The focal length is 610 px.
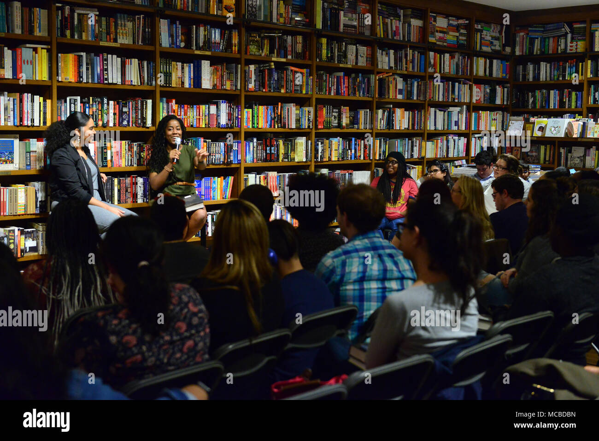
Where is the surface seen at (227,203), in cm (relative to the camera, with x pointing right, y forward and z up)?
(-29, 243, 7)

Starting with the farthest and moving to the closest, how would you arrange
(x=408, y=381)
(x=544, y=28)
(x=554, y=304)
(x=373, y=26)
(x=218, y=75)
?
(x=544, y=28)
(x=373, y=26)
(x=218, y=75)
(x=554, y=304)
(x=408, y=381)

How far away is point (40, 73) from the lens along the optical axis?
195 inches

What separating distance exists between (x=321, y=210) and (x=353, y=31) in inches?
175

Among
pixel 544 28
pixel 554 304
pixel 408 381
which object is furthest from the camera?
pixel 544 28

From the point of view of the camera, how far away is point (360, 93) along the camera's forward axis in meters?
7.30

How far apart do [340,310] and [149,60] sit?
409cm

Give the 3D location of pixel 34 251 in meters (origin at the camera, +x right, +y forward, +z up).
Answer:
(-2.22, 5.09, -0.26)

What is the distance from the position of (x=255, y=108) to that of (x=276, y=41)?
0.75 meters

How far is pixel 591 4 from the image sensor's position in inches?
321

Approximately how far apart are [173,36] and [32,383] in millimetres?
4899

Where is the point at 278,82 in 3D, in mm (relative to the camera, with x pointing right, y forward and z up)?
(-220, 6516, 1481)

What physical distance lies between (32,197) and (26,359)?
4.08 meters

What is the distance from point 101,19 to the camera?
205 inches

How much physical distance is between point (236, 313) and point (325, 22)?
5333 millimetres

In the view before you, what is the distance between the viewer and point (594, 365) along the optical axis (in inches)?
146

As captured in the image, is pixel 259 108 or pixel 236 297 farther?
pixel 259 108

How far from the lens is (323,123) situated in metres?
7.02

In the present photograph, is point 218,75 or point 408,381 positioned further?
point 218,75

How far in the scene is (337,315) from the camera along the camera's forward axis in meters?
2.33

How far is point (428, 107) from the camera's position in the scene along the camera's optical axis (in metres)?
8.16

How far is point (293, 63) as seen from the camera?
22.0 ft

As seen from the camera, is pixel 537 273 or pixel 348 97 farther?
pixel 348 97
